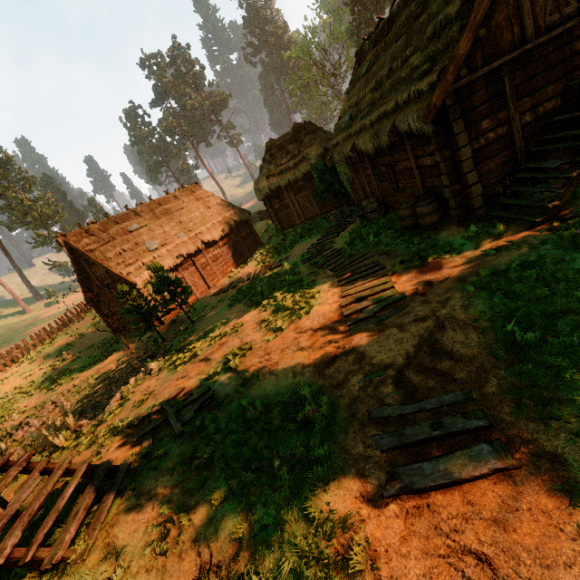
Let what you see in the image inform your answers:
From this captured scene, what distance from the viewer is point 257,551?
3.27 meters

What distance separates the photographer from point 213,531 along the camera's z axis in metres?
3.89

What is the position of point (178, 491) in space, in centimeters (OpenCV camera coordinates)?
(-184, 334, 480)

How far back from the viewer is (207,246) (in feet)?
74.7

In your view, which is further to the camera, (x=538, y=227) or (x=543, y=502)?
(x=538, y=227)

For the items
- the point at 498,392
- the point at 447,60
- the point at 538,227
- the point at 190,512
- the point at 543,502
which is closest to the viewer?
the point at 543,502

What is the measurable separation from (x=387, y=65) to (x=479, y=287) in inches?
431

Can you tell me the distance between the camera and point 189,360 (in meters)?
10.3

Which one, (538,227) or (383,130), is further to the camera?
(383,130)

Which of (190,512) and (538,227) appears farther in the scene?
(538,227)

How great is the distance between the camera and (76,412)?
1447cm

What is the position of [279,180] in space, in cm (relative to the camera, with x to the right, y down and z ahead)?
(-77, -802, 2130)

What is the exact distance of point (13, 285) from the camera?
7956 centimetres

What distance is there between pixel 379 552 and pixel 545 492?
1.68 metres

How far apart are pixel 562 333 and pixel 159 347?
15.9 metres

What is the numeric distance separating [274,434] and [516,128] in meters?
10.3

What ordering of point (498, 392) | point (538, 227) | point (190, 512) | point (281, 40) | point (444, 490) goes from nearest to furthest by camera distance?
point (444, 490) → point (498, 392) → point (190, 512) → point (538, 227) → point (281, 40)

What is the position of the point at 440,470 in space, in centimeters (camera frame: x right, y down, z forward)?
(168, 202, 324)

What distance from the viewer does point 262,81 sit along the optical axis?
74625 mm

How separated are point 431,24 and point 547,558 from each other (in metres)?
12.2

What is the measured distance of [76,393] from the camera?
15.9m

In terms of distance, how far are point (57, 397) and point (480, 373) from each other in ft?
64.1

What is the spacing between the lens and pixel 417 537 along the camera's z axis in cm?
289
